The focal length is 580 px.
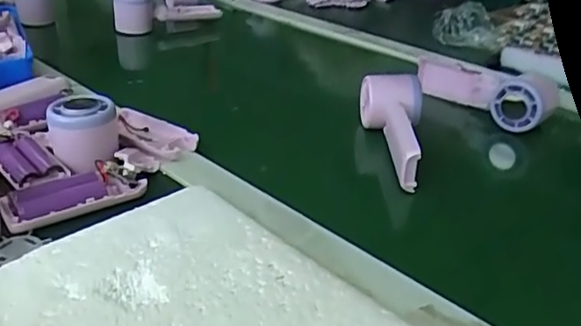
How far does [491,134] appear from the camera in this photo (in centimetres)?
63.5

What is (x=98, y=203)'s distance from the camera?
0.438m

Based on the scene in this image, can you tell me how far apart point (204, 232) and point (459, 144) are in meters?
0.389

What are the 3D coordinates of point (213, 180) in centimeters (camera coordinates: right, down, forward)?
(-6.6, 1.6, 49.9)

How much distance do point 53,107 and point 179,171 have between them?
117 millimetres

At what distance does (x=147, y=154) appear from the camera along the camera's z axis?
51.6 cm

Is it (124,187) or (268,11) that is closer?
(124,187)

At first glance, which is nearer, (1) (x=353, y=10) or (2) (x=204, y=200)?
(2) (x=204, y=200)

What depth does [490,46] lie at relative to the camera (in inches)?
31.38

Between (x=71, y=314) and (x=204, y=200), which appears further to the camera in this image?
(x=204, y=200)

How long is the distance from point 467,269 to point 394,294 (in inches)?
13.78

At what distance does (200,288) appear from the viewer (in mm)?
359

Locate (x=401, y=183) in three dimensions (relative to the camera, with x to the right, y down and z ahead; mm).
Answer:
(94, 17, 493)

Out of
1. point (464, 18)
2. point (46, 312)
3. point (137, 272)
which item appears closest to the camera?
point (46, 312)

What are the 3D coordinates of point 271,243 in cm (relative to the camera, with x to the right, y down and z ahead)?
(-1.3, 5.6, 40.4)

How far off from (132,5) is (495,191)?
0.555 m

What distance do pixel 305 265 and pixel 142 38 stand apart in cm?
60.1

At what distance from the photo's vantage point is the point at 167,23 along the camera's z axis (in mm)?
905

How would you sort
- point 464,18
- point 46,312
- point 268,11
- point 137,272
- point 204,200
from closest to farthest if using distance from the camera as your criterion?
point 46,312, point 137,272, point 204,200, point 464,18, point 268,11

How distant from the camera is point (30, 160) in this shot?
18.55 inches

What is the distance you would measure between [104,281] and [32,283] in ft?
0.141

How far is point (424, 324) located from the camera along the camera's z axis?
0.362 metres

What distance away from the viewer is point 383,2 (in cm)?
107.9
